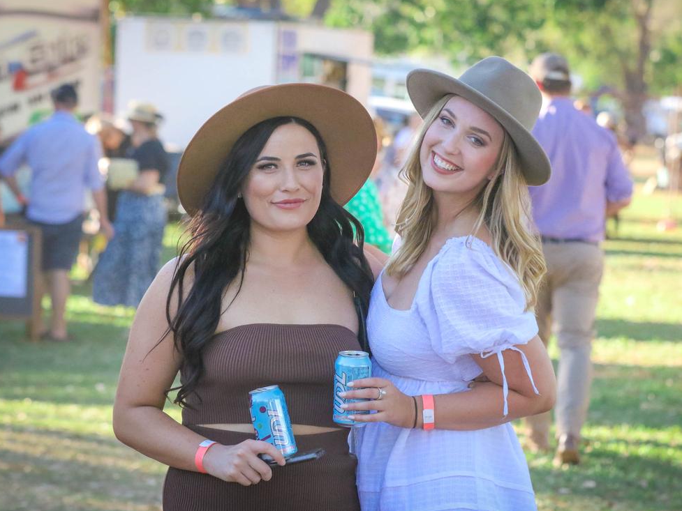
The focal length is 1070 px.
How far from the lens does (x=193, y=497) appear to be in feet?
9.80

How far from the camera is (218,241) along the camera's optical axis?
3.11 meters

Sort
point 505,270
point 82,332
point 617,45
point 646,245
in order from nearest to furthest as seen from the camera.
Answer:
point 505,270
point 82,332
point 646,245
point 617,45

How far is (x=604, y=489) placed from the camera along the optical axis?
6.02 m

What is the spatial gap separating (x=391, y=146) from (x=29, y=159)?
5.43 metres

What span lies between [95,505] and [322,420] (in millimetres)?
2992

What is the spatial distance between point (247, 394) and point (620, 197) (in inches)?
173

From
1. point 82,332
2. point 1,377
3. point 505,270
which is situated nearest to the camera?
point 505,270

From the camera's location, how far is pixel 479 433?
9.78ft

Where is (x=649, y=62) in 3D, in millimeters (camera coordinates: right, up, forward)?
(16027, 10044, 55618)

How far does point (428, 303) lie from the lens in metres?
2.90

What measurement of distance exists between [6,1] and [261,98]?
9768 mm

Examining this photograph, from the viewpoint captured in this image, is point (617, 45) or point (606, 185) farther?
point (617, 45)

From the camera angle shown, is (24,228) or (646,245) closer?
(24,228)

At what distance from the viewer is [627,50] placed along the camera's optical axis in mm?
57583

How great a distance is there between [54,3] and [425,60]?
26.8 m

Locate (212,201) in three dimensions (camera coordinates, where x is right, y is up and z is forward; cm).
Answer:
(-38, 16, 316)

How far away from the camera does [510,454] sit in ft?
9.91

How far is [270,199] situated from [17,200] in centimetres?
855

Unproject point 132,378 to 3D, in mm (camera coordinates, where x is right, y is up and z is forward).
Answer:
(-582, -346, 2995)

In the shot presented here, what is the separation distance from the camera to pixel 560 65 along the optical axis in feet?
22.2

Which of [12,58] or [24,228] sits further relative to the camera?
[12,58]

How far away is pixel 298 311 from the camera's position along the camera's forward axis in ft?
10.1
